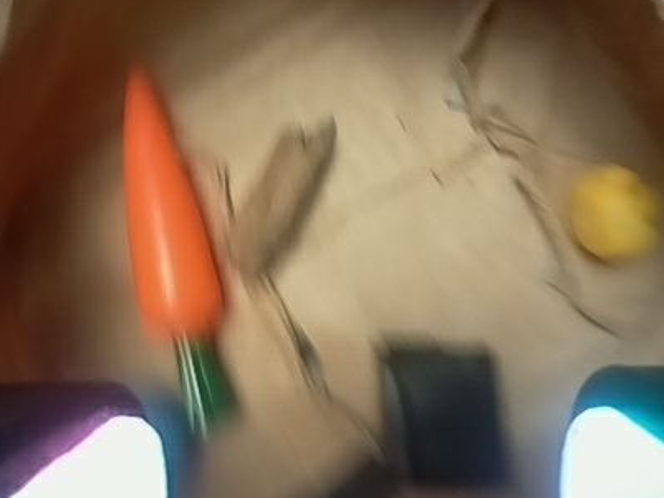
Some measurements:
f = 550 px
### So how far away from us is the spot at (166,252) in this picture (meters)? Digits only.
0.189

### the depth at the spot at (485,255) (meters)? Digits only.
0.200

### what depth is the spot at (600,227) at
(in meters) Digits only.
0.184

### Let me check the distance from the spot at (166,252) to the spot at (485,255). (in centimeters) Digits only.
11.4

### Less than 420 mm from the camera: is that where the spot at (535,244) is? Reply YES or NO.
YES

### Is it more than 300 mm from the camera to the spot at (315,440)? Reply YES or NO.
NO

